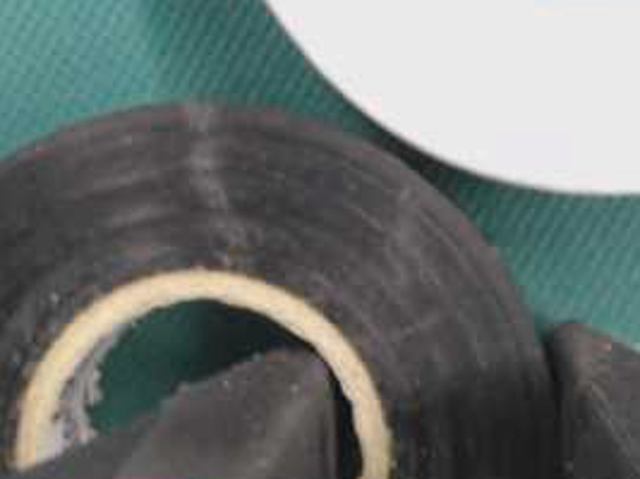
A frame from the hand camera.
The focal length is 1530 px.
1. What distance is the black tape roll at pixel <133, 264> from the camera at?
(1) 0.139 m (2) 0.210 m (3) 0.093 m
1
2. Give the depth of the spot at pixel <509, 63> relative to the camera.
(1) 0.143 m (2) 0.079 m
1
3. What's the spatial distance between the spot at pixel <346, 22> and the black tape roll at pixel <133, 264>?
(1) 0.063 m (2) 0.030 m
2
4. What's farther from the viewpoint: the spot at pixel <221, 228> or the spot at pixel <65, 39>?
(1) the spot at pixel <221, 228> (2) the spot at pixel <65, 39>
2
